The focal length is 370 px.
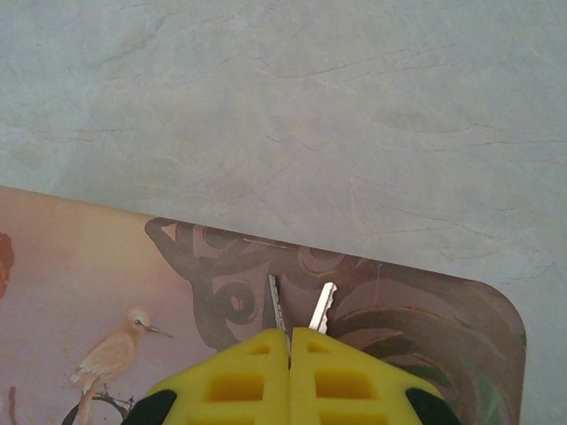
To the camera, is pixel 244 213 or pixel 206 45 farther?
pixel 206 45

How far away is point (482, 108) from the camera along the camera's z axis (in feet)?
0.620

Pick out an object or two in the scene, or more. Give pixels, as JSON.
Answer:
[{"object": "key", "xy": [322, 308]}]

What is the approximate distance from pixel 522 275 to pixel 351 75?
135 mm

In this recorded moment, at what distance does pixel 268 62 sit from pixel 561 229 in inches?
6.96

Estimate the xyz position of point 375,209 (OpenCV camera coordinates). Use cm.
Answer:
(4.7, -0.2, 18.9)

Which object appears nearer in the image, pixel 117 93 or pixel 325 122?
pixel 325 122

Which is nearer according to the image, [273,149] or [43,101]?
[273,149]

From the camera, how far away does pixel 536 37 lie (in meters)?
0.191

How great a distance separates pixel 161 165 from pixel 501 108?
188mm

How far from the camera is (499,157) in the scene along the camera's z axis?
7.19 inches

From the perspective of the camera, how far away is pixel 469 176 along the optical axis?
0.183 metres

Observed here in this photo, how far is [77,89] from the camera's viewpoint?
24.0 cm

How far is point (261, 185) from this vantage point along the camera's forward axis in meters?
0.203

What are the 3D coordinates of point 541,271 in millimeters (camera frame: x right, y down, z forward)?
(120, 28, 169)

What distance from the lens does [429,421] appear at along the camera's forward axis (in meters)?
0.054

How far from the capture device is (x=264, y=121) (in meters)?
0.210

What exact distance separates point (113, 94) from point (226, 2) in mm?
93
